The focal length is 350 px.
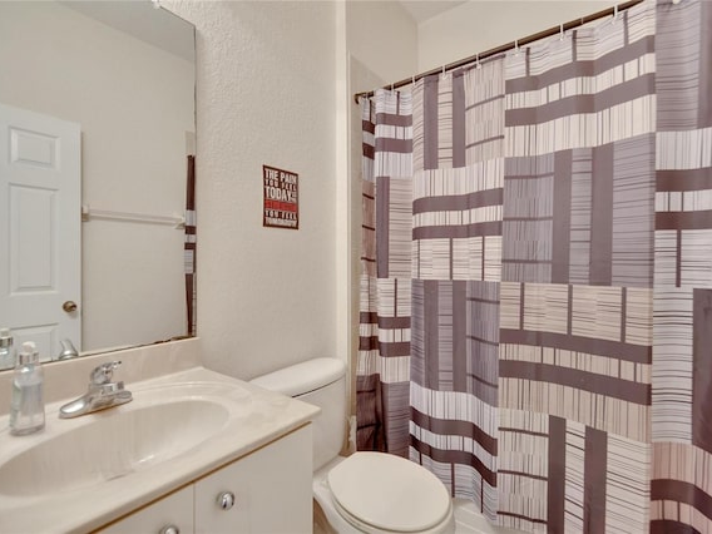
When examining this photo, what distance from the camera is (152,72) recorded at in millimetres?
999

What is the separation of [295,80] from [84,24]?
2.37 ft

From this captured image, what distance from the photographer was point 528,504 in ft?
4.08

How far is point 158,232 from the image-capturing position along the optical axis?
1021 millimetres

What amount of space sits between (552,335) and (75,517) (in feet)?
4.18

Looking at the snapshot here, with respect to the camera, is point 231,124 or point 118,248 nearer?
point 118,248

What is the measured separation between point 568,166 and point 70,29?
146 cm

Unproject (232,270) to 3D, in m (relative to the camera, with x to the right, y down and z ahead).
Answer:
(-0.43, 0.01, 1.20)

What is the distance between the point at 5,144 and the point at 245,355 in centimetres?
85

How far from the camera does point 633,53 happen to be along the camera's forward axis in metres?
1.05

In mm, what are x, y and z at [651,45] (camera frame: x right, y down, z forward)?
(856, -641, 1017)

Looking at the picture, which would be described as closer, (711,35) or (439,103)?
(711,35)

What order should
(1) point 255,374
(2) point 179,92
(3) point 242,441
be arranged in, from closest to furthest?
(3) point 242,441, (2) point 179,92, (1) point 255,374

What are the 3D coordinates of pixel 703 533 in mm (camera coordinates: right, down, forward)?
(1046, 802, 1055)

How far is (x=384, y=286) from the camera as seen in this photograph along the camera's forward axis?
1.54 meters

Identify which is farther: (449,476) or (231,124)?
(449,476)

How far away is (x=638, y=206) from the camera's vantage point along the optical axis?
1.04 meters

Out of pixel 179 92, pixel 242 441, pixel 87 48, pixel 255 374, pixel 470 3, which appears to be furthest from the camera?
pixel 470 3

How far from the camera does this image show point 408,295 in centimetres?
153

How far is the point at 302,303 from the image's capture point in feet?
4.85

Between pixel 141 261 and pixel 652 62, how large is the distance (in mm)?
1584

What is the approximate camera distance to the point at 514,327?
4.08 ft

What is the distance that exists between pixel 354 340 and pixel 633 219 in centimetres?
115
